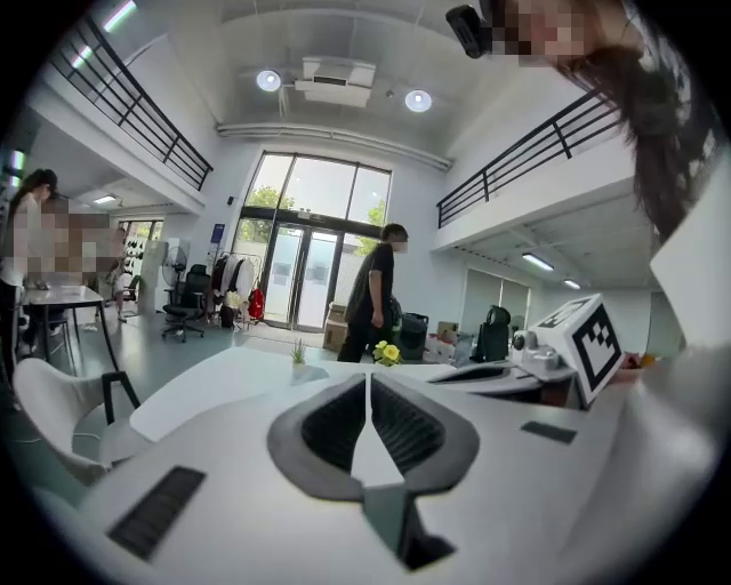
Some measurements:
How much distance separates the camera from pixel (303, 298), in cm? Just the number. 368.4
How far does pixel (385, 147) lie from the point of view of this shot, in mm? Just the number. 3328
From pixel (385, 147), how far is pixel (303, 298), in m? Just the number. 3.992
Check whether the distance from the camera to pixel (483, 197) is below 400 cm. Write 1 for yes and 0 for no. 1
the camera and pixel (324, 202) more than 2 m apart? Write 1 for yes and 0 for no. 1
